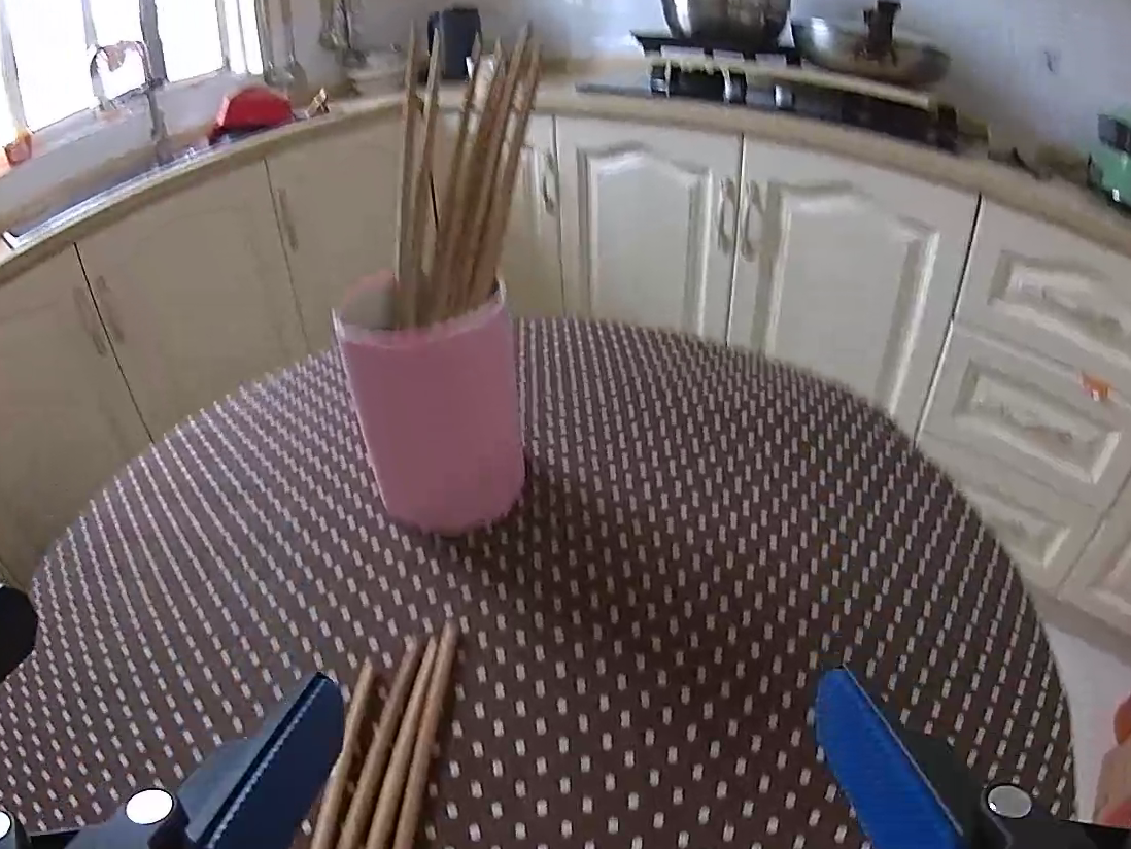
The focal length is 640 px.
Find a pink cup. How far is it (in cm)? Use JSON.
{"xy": [435, 395], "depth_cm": 26.5}
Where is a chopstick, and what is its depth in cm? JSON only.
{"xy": [320, 846], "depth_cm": 19.6}
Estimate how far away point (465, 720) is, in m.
0.24
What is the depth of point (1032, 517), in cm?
96.9
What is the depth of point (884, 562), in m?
0.29
